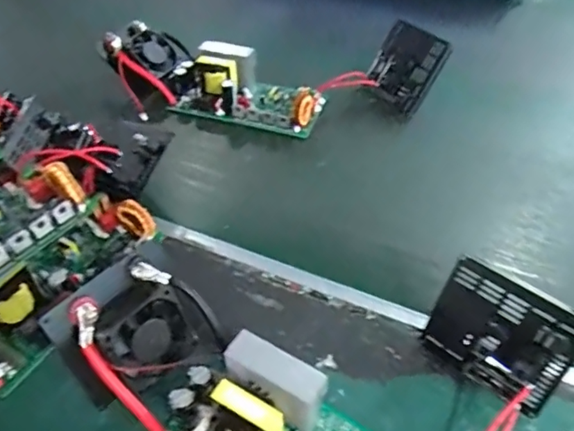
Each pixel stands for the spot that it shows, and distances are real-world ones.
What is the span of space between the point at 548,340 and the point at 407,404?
112 mm

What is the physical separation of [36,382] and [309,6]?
2.551 ft

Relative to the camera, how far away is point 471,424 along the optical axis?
1.254 ft

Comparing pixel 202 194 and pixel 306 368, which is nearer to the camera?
pixel 306 368

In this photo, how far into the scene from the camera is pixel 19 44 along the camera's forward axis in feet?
3.820

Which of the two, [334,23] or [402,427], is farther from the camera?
[334,23]

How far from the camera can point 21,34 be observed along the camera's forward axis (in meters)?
1.192

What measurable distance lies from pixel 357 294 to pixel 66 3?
986 mm

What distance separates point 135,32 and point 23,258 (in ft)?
1.182

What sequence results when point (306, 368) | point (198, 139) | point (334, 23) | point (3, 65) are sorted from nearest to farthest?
point (306, 368) < point (198, 139) < point (334, 23) < point (3, 65)

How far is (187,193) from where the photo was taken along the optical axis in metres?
0.627

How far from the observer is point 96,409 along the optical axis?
0.384 metres

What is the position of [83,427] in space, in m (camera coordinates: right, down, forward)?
(-0.148, 0.154, 0.382)

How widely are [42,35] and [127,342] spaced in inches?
40.07

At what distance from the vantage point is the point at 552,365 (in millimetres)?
371

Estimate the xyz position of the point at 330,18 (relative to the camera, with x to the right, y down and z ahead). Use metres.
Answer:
(0.077, -0.350, 0.936)

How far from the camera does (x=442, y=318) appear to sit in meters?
0.417

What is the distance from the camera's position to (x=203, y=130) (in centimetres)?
63.3

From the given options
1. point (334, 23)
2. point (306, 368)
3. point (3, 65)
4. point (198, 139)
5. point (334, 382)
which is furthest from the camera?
point (3, 65)

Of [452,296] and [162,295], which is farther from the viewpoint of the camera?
[452,296]

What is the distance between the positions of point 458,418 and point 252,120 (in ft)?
1.292

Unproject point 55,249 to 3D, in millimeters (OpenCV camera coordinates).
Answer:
(-212, 31, 480)

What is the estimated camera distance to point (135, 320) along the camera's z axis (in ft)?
1.196
